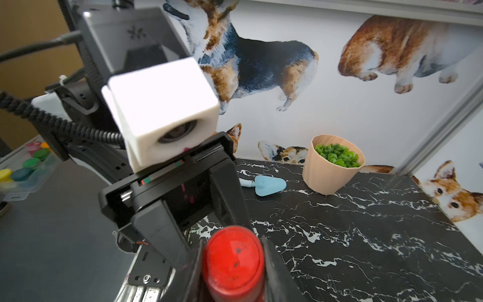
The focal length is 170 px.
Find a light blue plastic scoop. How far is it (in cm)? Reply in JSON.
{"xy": [267, 185], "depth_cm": 48.1}
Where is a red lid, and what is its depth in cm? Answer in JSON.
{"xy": [234, 261], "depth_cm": 8.1}
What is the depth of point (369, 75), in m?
0.442
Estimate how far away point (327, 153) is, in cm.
44.5
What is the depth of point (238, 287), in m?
0.072
